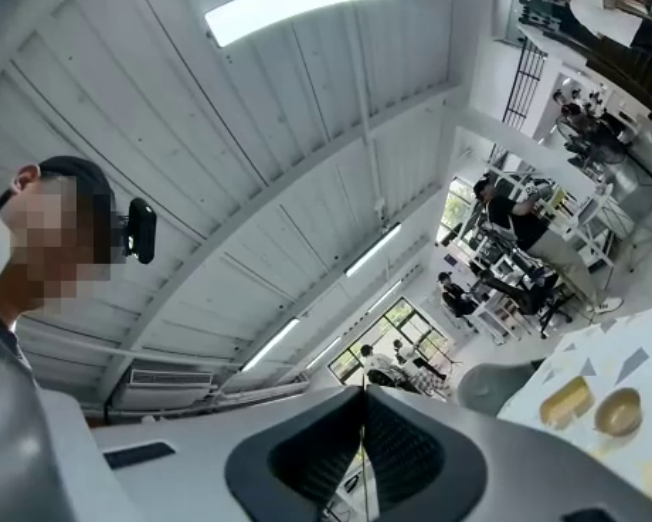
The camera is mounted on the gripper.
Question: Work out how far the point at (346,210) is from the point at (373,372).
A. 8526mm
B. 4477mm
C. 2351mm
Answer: C. 2351mm

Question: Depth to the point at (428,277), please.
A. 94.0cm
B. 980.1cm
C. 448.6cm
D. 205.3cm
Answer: C. 448.6cm

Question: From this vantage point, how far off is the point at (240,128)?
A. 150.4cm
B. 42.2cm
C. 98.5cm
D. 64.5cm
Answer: A. 150.4cm

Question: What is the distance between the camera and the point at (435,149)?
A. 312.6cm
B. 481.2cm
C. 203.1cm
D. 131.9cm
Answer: A. 312.6cm

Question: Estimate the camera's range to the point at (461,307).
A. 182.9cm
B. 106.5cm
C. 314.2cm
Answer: C. 314.2cm

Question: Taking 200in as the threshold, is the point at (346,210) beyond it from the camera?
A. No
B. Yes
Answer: A. No

